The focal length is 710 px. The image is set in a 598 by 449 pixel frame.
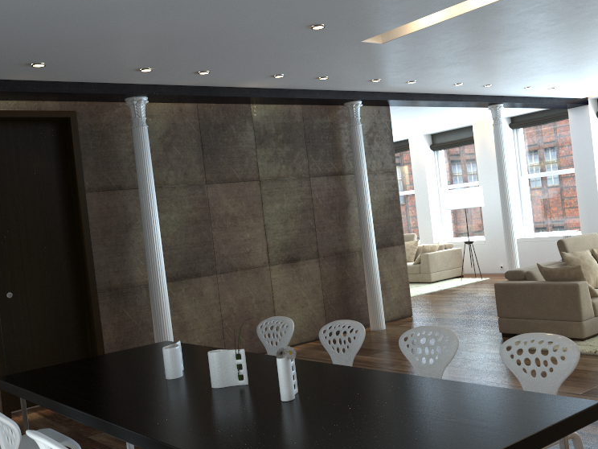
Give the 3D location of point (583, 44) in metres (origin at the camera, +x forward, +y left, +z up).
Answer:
(7.46, -3.00, 1.90)

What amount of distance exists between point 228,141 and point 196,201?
2.70 feet

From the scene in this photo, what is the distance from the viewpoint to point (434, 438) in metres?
2.36

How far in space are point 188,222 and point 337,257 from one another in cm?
215

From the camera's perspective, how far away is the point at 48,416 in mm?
6446

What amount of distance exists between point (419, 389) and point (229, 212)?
5.29 metres

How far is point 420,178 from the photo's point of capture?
50.1 feet

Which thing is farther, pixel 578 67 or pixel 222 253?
pixel 578 67

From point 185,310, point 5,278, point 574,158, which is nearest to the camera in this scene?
point 5,278

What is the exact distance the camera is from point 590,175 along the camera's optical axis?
12173mm

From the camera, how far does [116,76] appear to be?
663cm

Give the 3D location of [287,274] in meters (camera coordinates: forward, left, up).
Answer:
(8.52, 0.14, -0.60)

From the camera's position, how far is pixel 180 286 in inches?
301

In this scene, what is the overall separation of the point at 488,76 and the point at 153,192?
441 centimetres

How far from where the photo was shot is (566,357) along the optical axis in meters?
3.20

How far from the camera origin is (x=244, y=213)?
820 centimetres

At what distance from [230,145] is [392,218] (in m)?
2.67

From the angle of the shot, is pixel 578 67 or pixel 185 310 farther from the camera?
pixel 578 67

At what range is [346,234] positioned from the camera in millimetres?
9120

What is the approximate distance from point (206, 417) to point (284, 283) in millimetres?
5518

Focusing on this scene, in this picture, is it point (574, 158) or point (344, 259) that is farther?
point (574, 158)

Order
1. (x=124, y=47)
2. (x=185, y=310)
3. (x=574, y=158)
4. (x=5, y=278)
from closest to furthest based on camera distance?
(x=124, y=47), (x=5, y=278), (x=185, y=310), (x=574, y=158)

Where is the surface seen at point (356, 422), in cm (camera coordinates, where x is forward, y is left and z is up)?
(264, -21, -74)
